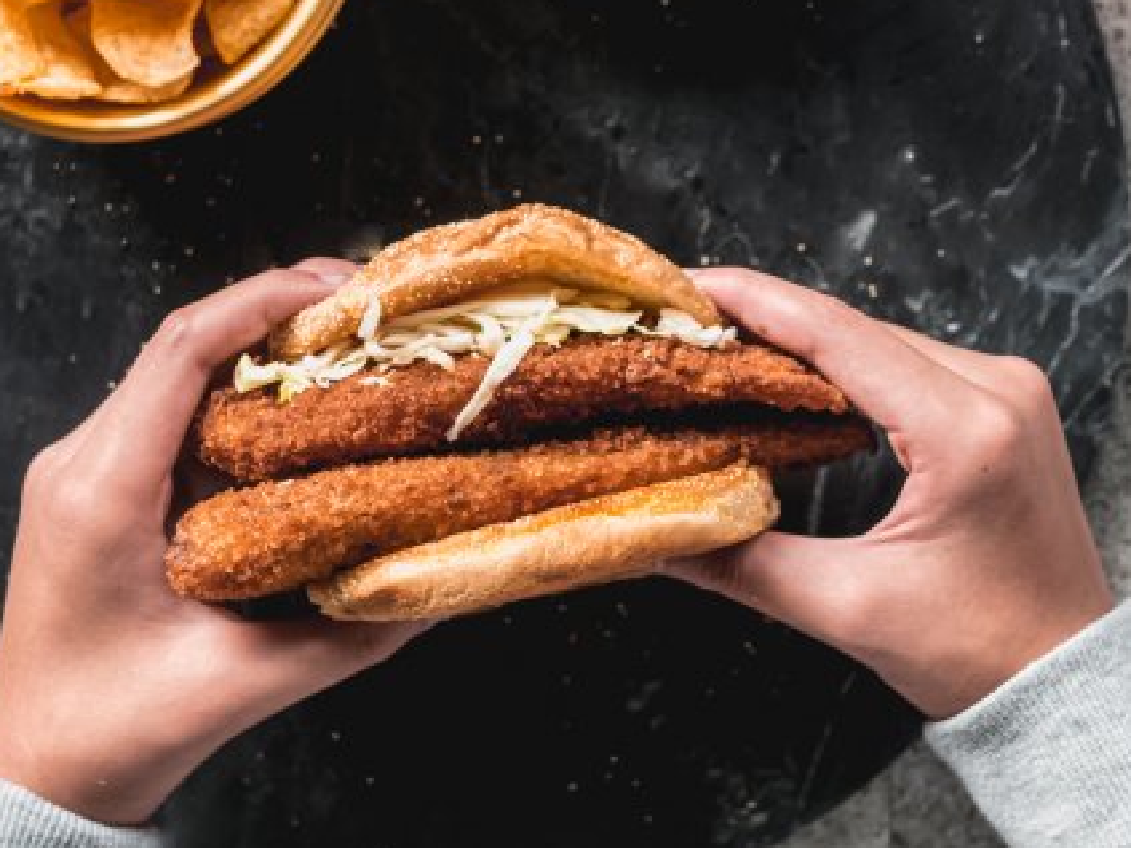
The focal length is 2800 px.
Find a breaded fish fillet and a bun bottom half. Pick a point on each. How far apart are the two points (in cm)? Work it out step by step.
Breaded fish fillet: at (455, 496), depth ≈ 65.6 cm
Bun bottom half: at (554, 547), depth ≈ 63.8 cm
Difference in the image plane ≈ 2.5 cm
Depth difference = 65.6 - 63.8 = 1.8 cm
Straight-line distance = √(difference in the image plane² + depth difference²) = √(2.5² + 1.8²) = 3.1 cm
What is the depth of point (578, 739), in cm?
77.8
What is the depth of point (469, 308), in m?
0.669
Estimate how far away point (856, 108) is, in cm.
78.2
